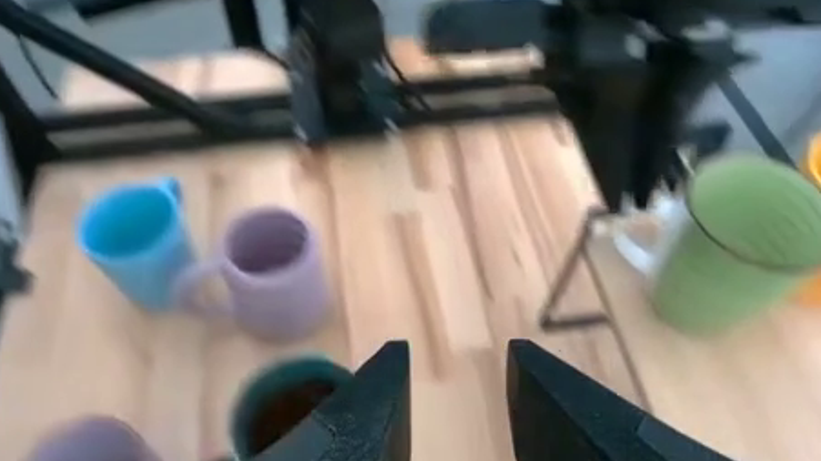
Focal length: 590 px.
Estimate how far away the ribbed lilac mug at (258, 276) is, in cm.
53.7
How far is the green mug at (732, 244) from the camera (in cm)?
34.4
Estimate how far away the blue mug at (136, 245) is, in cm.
55.7
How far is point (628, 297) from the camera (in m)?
0.428
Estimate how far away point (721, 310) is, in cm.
37.5
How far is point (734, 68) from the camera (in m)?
0.245
